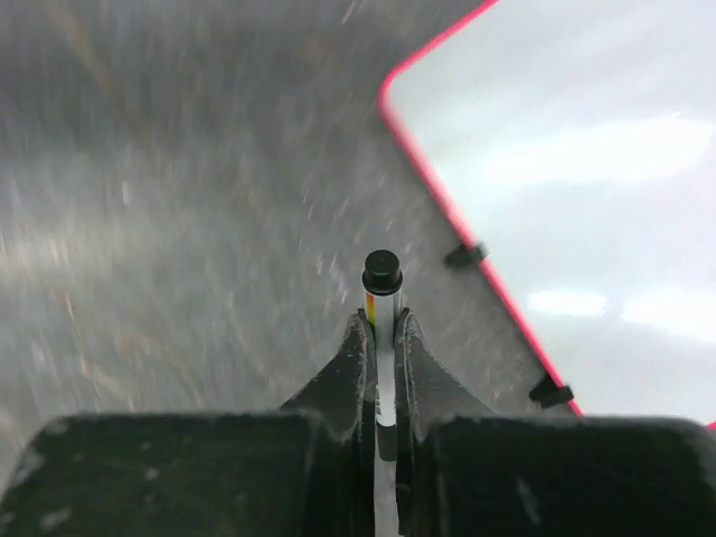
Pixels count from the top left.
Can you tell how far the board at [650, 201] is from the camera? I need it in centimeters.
38.0 cm
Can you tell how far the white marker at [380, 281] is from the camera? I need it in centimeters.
12.4 cm
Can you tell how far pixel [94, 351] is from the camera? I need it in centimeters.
33.4 cm
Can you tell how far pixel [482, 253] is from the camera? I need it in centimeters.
41.3 cm
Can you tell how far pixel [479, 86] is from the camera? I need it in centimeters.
39.0 cm
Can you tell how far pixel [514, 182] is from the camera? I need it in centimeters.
40.2 cm
